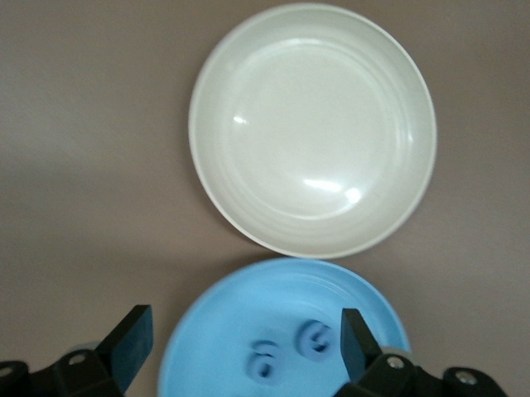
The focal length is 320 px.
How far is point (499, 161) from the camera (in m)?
0.29
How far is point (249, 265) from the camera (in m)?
0.26
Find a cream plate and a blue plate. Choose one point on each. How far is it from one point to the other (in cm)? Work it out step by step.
Cream plate: pixel (313, 124), depth ≈ 26.4 cm
Blue plate: pixel (260, 335), depth ≈ 25.4 cm
Difference across the image ≈ 17.5 cm
Depth difference = 26.4 − 25.4 = 1.0 cm
Total distance = √(difference across the image² + depth difference²) = √(17.5² + 1.0²) = 17.5 cm
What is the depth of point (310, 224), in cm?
25.7
